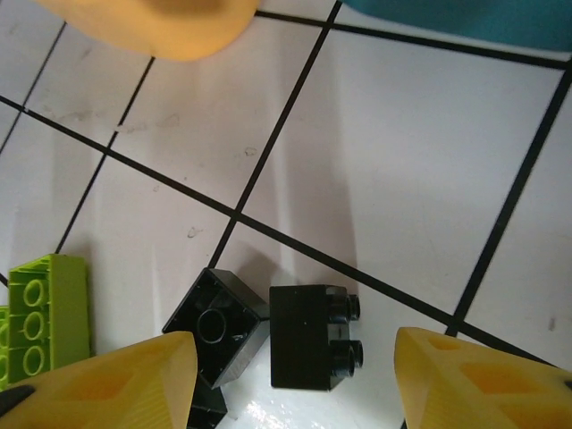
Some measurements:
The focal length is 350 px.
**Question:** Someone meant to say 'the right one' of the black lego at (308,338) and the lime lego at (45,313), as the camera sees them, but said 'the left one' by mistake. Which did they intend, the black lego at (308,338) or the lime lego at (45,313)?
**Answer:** The black lego

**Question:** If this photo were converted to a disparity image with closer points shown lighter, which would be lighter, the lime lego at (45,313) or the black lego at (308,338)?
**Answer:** The black lego

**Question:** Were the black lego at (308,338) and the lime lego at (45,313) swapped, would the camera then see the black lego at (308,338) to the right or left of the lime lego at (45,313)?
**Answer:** Left

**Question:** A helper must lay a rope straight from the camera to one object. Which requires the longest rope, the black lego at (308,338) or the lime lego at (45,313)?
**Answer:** The lime lego

